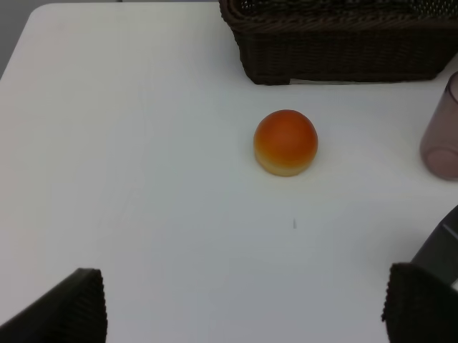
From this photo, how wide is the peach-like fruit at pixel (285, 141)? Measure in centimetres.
around 6.4 cm
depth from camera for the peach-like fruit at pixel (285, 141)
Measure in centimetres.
around 42.3 cm
